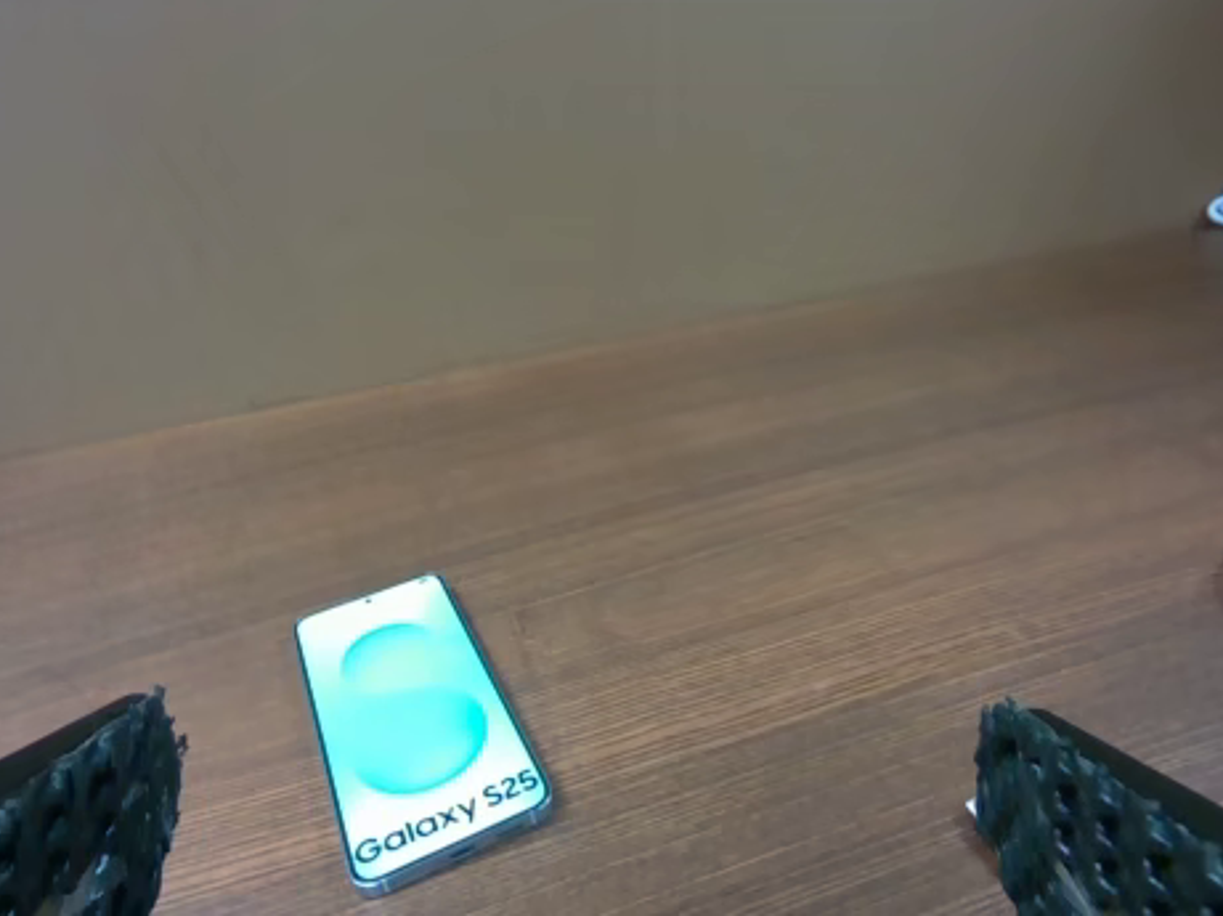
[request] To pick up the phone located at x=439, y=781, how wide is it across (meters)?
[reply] 0.068 m
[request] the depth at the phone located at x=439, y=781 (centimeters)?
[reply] 29.9 cm
